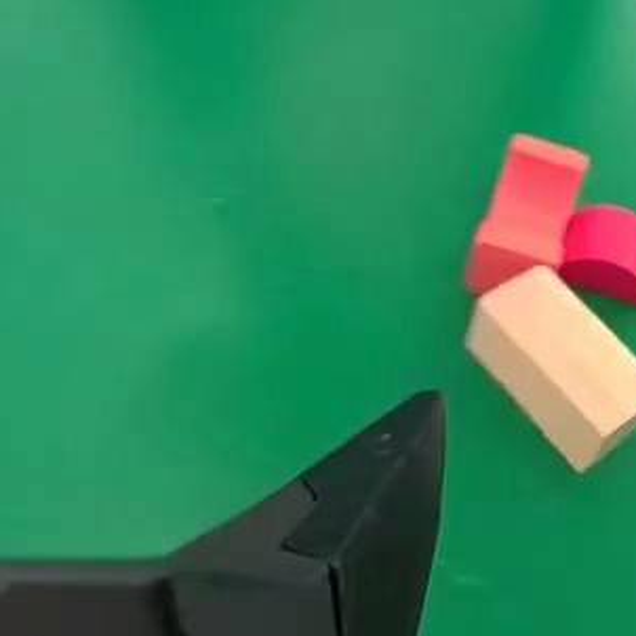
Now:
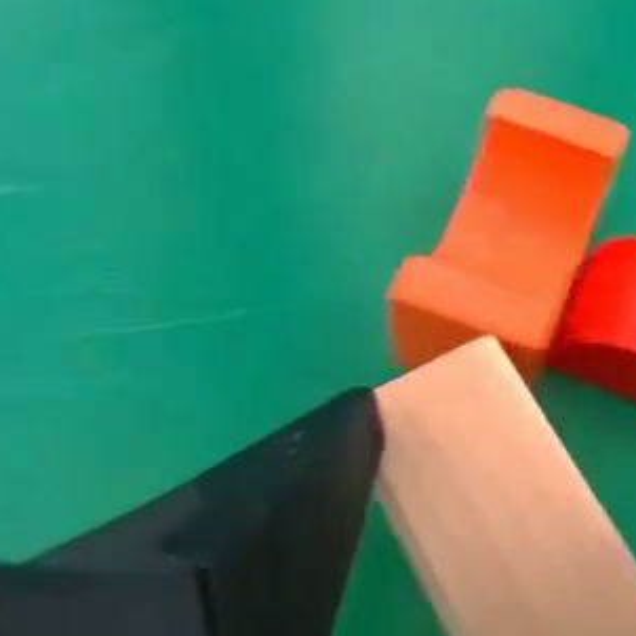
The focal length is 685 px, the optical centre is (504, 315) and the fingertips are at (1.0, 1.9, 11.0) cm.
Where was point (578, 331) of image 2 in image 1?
[574, 253]
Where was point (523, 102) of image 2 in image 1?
[529, 143]
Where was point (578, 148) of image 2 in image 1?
[562, 167]
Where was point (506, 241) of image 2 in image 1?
[528, 212]
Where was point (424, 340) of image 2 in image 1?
[493, 260]
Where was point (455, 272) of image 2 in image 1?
[505, 228]
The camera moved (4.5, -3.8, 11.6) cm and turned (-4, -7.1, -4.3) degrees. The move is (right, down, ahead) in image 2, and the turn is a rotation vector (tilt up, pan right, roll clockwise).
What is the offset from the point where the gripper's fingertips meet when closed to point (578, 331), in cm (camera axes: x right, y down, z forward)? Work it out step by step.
Match in image 1: (574, 253)
Lens distortion: small
Corrected for the turn = (574, 253) rotated by (4, 7.1, 4.3) degrees = (669, 211)
Disparity in y = 211 − 331 = -120 px
Pixels from centre = 211 − 315 = -104 px
Depth = (focal length × move down − pixels from centre × move ahead) ÷ disparity = (685 × (-3.8) − (-104) × 11.6) ÷ (-120) = (-2603 − (-1206.4)) ÷ (-120) = -1396.6 ÷ (-120) = 11.6 cm
Right of the camera = (x − centre x) × depth ÷ focal length = (578 − 504) × 11.6 ÷ 685 = 1.3 cm
Down from the camera = (y − centre y) × depth ÷ focal length = (331 − 315) × 11.6 ÷ 685 = 0.3 cm
Offset = (right, down, depth) − fingertips = (1.3, 0.3, 11.6) − (1.0, 1.9, 11.0) = (0.3, -1.6, 0.6) cm
Between the fingers? maybe
